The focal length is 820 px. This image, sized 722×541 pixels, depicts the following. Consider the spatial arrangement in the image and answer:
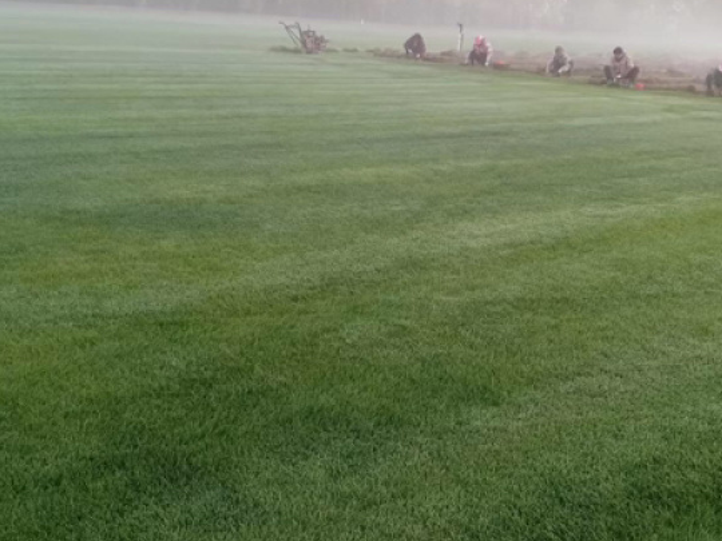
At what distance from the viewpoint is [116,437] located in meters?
2.55

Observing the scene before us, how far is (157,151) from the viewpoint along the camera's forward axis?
713 centimetres

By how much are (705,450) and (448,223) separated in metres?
2.84

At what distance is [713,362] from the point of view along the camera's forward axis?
3.30m

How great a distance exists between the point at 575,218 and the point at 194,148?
11.6 ft

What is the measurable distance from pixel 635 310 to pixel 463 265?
3.18 feet

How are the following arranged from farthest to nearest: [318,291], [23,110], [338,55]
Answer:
[338,55] → [23,110] → [318,291]

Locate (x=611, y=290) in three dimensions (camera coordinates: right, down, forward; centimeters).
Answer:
(126, 10, 410)

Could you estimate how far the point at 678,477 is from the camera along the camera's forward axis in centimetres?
246

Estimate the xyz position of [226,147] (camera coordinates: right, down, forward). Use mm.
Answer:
(-1215, -1116, 7503)

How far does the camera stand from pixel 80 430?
258cm

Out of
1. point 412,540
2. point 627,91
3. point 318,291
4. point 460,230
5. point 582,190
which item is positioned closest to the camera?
point 412,540

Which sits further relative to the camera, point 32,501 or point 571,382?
point 571,382

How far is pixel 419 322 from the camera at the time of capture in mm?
3586

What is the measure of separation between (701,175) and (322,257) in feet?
14.1

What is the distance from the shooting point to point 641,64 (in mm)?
26040

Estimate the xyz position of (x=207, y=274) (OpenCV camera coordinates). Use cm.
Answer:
(-75, 2, 407)

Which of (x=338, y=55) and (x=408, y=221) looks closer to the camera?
(x=408, y=221)

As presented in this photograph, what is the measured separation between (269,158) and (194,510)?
5.16 meters

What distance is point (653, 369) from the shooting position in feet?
10.5

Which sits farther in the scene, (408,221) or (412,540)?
(408,221)

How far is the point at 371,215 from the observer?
5358 millimetres

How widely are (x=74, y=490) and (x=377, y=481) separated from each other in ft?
2.75
